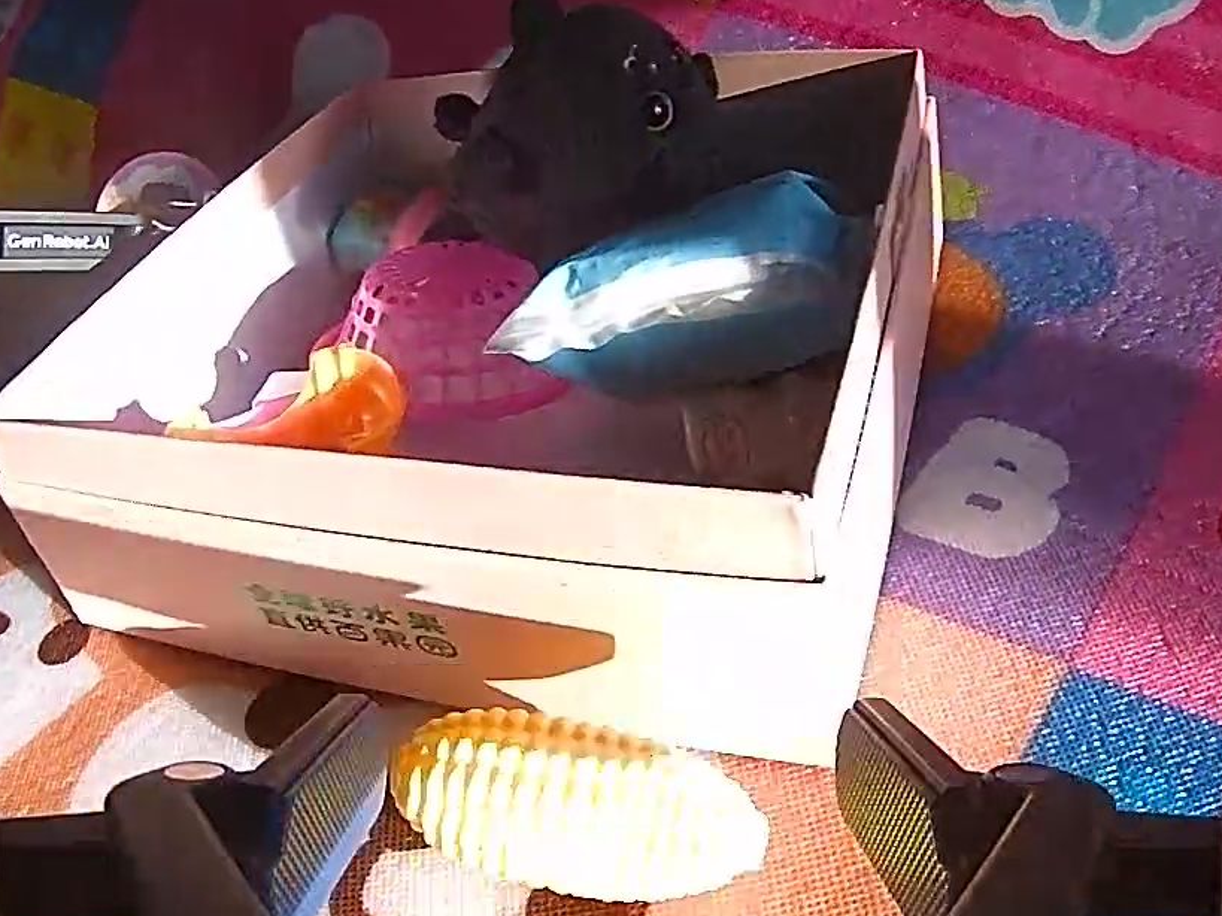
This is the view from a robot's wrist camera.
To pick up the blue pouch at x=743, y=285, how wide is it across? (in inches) My estimate is 1.5 inches.
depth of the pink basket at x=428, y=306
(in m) Close to 0.297 metres.
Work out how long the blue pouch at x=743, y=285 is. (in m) I'd say 0.075 metres.
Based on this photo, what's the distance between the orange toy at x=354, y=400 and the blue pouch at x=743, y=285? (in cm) Looks like 9.9 centimetres.
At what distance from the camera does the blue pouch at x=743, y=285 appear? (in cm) 22.3 centimetres from the camera.
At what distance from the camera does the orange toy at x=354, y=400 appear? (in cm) Looks like 26.3 centimetres.
